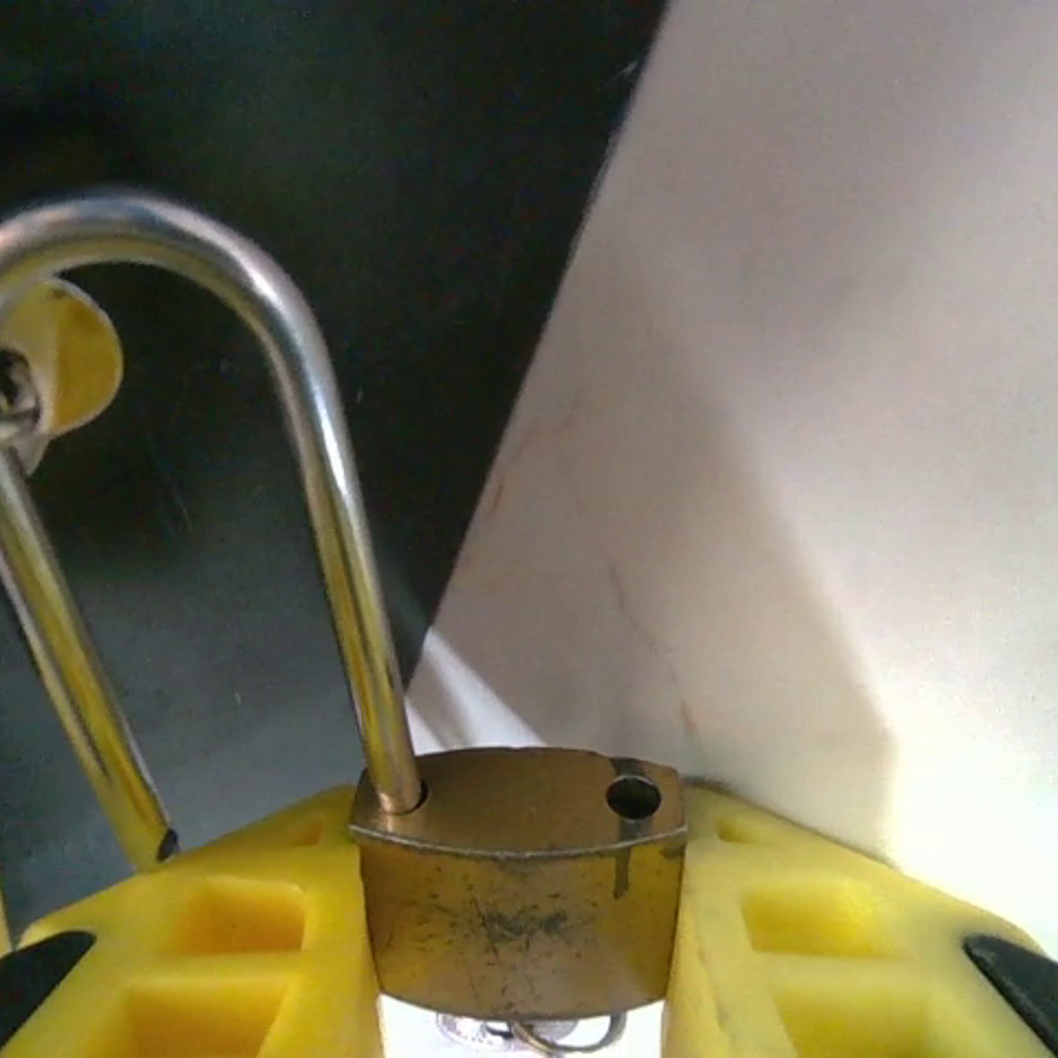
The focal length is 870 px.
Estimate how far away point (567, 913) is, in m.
0.071
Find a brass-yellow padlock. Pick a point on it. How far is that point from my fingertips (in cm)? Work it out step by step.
Where the fingertips would meet: pixel (528, 838), depth ≈ 9.4 cm
Brass-yellow padlock: pixel (523, 893), depth ≈ 7.1 cm
Forward = object depth − fingertip depth = 7.1 − 9.4 = -2.3 cm
Right of the fingertips ≈ -0.1 cm
Down from the fingertips ≈ -0.4 cm
Total distance = √(forward² + right² + down²) = √((-2.3)² + (-0.1)² + (-0.4)²) = 2.3 cm
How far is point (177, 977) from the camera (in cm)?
5.9
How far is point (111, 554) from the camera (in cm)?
8.6
